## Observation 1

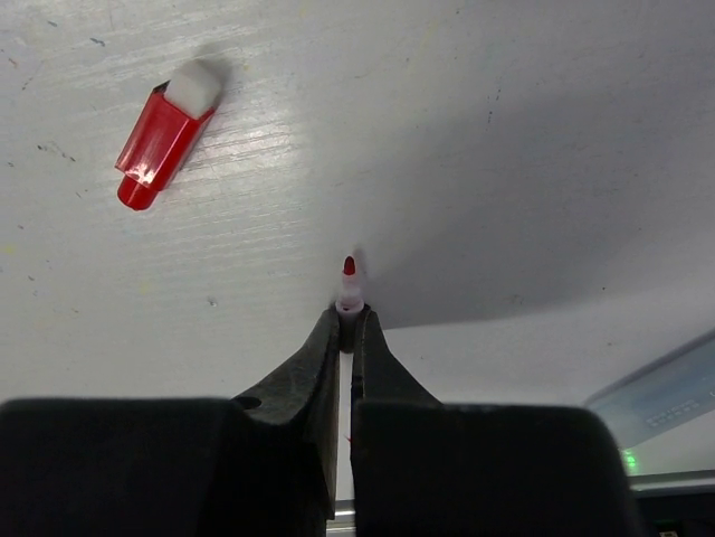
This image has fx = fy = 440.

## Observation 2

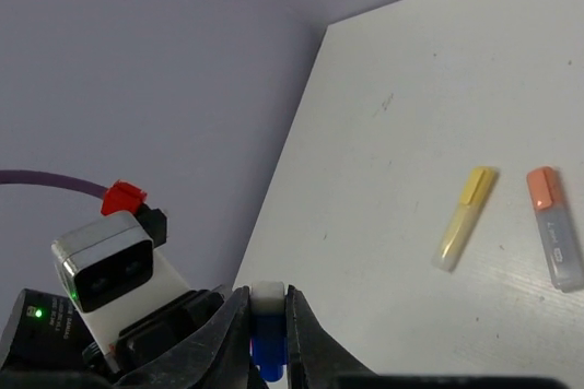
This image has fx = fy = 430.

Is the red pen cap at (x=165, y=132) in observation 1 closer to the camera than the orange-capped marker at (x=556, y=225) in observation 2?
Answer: Yes
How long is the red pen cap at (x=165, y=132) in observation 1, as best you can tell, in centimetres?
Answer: Approx. 4 centimeters
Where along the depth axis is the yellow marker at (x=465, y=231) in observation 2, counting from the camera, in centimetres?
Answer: Approx. 46 centimeters
